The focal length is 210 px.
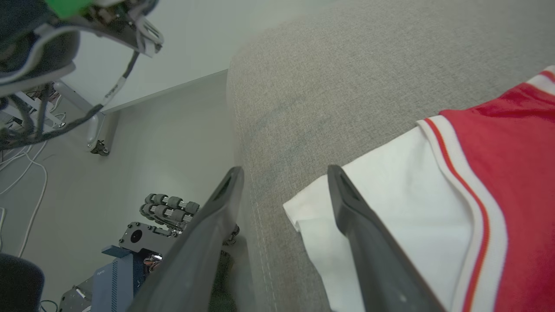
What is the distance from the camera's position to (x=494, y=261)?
107mm

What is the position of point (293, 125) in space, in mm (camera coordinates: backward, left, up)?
(-209, -16, 29)

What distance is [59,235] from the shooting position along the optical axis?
566mm

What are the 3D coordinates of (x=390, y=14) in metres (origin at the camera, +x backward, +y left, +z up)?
(-0.265, -0.142, 0.177)

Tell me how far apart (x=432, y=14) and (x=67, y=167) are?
1.06m

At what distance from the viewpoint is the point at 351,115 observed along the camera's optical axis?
0.19 metres

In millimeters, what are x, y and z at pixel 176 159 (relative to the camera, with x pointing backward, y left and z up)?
(-636, 300, -15)

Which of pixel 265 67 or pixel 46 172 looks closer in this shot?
pixel 265 67

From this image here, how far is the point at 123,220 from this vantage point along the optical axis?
54.8 centimetres

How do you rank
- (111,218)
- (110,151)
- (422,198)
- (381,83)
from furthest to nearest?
1. (110,151)
2. (111,218)
3. (381,83)
4. (422,198)

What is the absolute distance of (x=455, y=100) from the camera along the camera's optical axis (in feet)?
0.55

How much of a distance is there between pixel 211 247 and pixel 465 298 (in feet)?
0.43

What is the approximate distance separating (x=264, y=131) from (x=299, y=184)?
7.6 centimetres

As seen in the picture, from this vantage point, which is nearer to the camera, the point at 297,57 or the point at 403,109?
the point at 403,109

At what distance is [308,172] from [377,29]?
20.3cm

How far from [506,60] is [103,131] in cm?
100.5

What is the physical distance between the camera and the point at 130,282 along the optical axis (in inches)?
12.38

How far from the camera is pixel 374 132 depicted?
17.3 centimetres

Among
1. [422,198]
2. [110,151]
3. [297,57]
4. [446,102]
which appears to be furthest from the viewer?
[110,151]

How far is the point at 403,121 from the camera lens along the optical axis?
170 millimetres

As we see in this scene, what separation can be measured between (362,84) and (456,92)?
0.07 meters

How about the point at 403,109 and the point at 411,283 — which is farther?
the point at 403,109

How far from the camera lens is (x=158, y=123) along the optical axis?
0.76m
